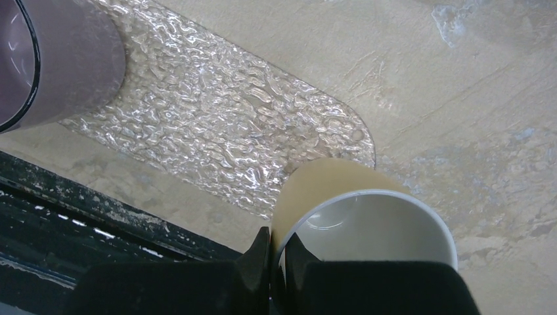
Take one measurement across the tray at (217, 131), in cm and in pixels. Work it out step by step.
Actual span ≈ 11.6 cm
Edge pixels: (188, 182), (248, 53)
Span in the image = sqrt((248 - 188)^2 + (182 - 53)^2) = 142 px
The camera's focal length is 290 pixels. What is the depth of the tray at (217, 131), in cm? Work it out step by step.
Distance from the camera = focal length * actual span / span in the image = 290 * 11.6 / 142 = 23.7 cm
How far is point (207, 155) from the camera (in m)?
0.23
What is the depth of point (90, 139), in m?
0.23
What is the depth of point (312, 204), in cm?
11.3
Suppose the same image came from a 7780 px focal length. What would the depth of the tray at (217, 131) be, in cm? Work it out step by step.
Distance from the camera = focal length * actual span / span in the image = 7780 * 11.6 / 142 = 635.5 cm
